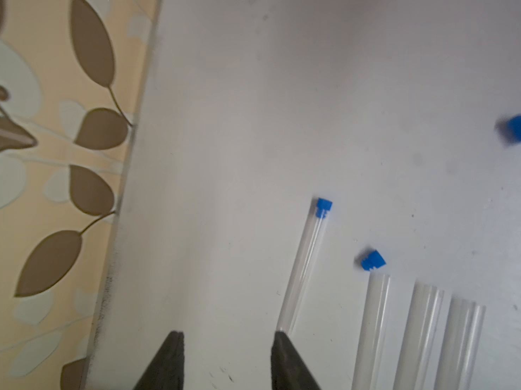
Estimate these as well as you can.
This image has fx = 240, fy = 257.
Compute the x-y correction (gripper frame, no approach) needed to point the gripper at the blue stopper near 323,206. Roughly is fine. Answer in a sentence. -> Go 0.11 m right and 0.03 m down.
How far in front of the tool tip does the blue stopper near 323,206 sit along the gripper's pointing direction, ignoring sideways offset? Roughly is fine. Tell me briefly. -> Estimated 0.19 m.
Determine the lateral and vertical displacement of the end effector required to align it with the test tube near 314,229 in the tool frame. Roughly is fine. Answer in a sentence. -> The gripper should go 0.10 m right and 0.06 m down.
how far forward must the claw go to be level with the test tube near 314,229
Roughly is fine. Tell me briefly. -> Looks like 0.18 m.
